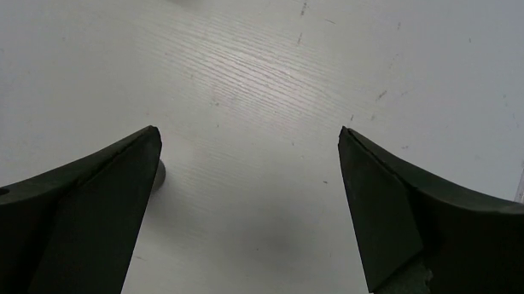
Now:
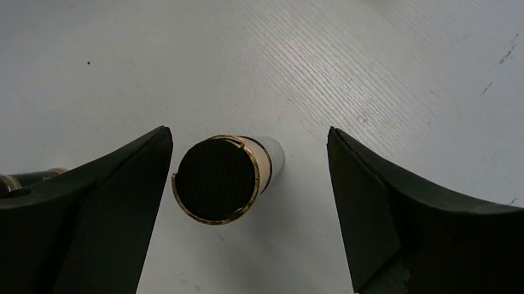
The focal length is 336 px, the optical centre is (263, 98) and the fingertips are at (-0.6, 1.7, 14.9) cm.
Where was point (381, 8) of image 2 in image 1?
[194, 6]
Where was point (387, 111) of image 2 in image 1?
[231, 89]
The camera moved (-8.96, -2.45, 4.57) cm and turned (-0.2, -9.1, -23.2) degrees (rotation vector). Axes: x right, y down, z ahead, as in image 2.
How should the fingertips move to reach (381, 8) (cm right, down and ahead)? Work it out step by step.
Same point in image 1: (194, 6)
Lens distortion: small
With the camera's turn undone = (194, 6) rotated by (0.2, 9.1, 23.2) degrees = (288, -3)
Disparity in x = 288 - 381 = -93 px
Pixels from centre = 288 - 263 = 25 px
Depth = (focal length × move right - pixels from centre × move ahead) / disparity = (336 × (-8.96) - 25 × 4.57) / (-93) = (-3010.56 - 114.25) / (-93) = -3124.81 / (-93) = 33.6 cm
Right of the camera ≈ 12.0 cm
Down from the camera ≈ -9.1 cm
From the fingertips = (right, down, depth) - fingertips = (12.0, -9.1, 33.6) - (-0.6, 1.7, 14.9) = (12.6, -10.8, 18.7) cm
If I closed now, would that point be between the fingertips? no
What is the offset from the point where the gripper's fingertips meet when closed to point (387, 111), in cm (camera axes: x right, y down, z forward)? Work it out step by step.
Same point in image 1: (231, 89)
Lens distortion: small
With the camera's turn undone = (231, 89) rotated by (0.2, 9.1, 23.2) degrees = (289, 87)
Disparity in x = 289 - 387 = -98 px
Pixels from centre = 289 - 263 = 26 px
Depth = (focal length × move right - pixels from centre × move ahead) / disparity = (336 × (-8.96) - 26 × 4.57) / (-98) = (-3010.56 - 118.82) / (-98) = -3129.38 / (-98) = 31.9 cm
Right of the camera = (x - centre x) × depth / focal length = (387 - 263) × 31.9 / 336 = 11.8 cm
Down from the camera = (y - centre y) × depth / focal length = (111 - 98) × 31.9 / 336 = 1.2 cm
From the fingertips = (right, down, depth) - fingertips = (11.8, 1.2, 31.9) - (-0.6, 1.7, 14.9) = (12.4, -0.5, 17.0) cm
If I closed now, would that point be between the fingertips? no
